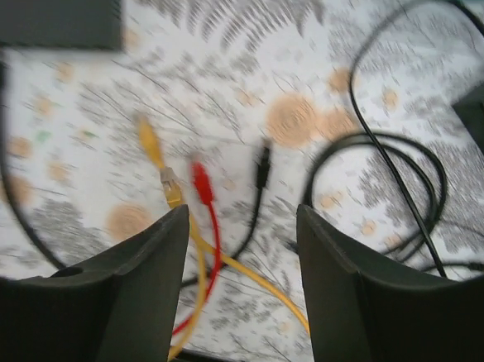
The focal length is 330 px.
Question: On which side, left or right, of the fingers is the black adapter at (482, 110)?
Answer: Hmm, right.

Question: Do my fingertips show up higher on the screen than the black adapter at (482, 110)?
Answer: No.

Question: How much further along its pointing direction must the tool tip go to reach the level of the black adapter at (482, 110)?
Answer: Estimated 12.0 centimetres.

